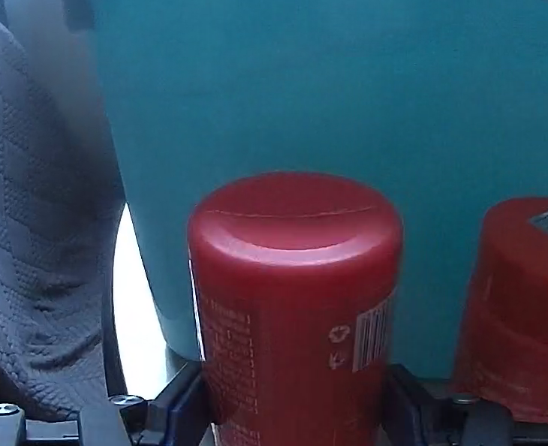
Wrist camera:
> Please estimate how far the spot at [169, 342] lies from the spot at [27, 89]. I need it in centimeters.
approx. 74.6 cm
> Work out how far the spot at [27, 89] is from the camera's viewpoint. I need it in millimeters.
approx. 851 mm
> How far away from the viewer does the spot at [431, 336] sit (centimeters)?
approx. 21.7 cm
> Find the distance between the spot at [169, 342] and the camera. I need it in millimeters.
approx. 257 mm
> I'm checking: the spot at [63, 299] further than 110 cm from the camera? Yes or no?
no
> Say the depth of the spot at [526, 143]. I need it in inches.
approx. 6.5 in
